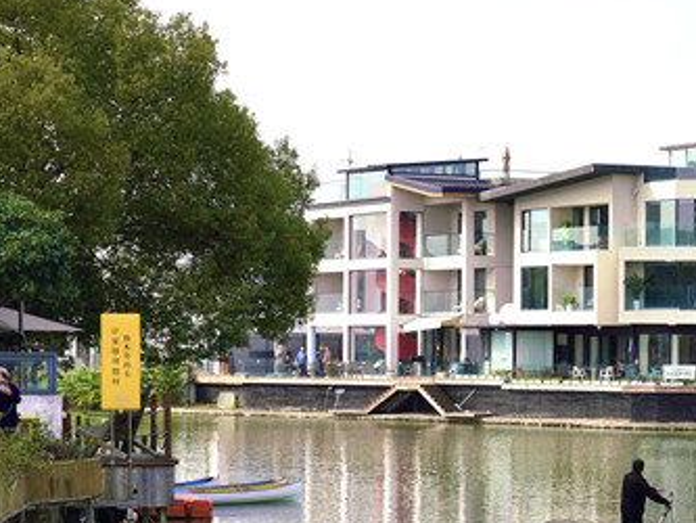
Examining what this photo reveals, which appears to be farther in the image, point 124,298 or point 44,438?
point 124,298

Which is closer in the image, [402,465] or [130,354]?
[130,354]

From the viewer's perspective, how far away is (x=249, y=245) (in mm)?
50829

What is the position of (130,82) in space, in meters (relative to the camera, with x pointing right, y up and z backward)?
(-5.50, 4.54, -48.13)

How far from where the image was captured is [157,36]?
1935 inches

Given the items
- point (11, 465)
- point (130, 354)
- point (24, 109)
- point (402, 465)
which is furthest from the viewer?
point (402, 465)

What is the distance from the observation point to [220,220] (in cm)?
5043

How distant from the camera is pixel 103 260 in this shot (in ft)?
164

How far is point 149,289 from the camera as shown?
50.3 metres

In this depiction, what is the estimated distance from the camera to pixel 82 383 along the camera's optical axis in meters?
79.6

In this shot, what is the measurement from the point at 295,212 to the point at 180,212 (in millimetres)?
5891

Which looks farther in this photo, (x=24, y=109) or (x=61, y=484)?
(x=24, y=109)

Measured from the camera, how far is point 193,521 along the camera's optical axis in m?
43.1

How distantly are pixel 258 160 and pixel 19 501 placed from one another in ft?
72.8

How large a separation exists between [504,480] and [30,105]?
60.4ft

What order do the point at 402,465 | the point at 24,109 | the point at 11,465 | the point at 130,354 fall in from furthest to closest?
the point at 402,465, the point at 24,109, the point at 130,354, the point at 11,465

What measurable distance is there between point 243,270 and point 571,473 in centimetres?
1270

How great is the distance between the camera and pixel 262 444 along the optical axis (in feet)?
240

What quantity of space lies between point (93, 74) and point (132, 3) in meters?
2.53

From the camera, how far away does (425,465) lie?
60.3 m

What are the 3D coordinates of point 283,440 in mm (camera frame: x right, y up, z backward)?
(-2626, -7283, -76326)

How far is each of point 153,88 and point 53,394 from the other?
15188 millimetres

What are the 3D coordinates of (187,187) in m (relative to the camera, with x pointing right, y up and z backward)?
(-4.24, 1.96, -50.02)
